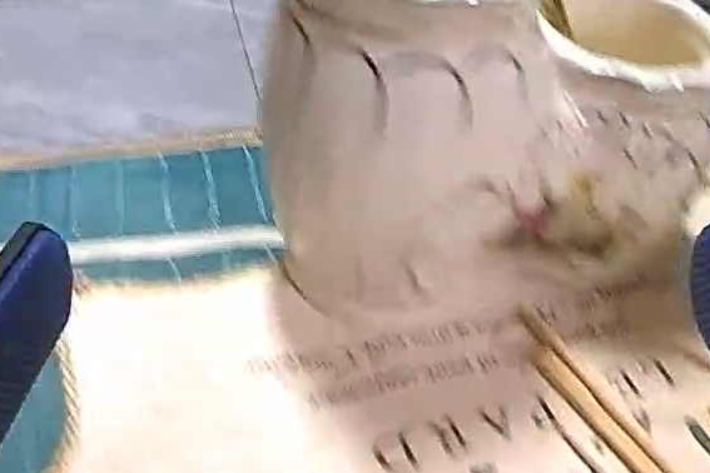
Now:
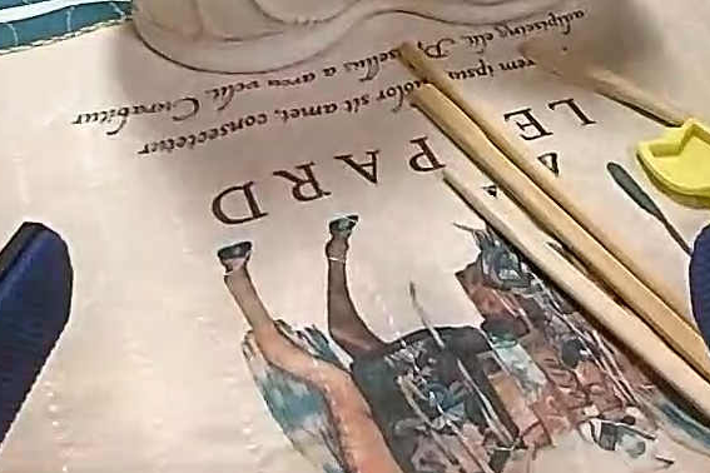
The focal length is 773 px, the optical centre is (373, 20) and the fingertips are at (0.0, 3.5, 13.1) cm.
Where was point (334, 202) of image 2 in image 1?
[474, 451]
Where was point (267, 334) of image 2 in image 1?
out of view
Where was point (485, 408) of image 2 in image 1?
out of view
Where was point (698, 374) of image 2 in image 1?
out of view
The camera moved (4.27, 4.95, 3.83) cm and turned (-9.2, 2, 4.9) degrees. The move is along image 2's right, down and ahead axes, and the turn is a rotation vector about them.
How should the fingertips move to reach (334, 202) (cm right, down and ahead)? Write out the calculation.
Same point in image 1: (474, 451)
Lens distortion: too large to triangulate
Depth by eye ≈ 18.9 cm
Right of the camera = (x − centre x) × depth / focal length = (334 − 373) × 18.9 / 773 = -1.0 cm
Down from the camera = (y − centre y) × depth / focal length = (202 − 20) × 18.9 / 773 = 4.4 cm
Offset = (right, down, depth) − fingertips = (-1.0, 4.4, 18.9) − (0.0, 3.5, 13.1) = (-1.0, 0.9, 5.8) cm
Between the fingers? no
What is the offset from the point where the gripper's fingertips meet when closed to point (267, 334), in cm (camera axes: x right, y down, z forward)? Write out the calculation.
Same point in image 1: out of view, so can't triangulate
Depth by eye ≈ 15.7 cm
Right of the camera ≈ -2.3 cm
Down from the camera ≈ 6.8 cm
Offset = (right, down, depth) − fingertips = (-2.3, 6.8, 15.7) − (0.0, 3.5, 13.1) = (-2.3, 3.3, 2.6) cm
Between the fingers? no
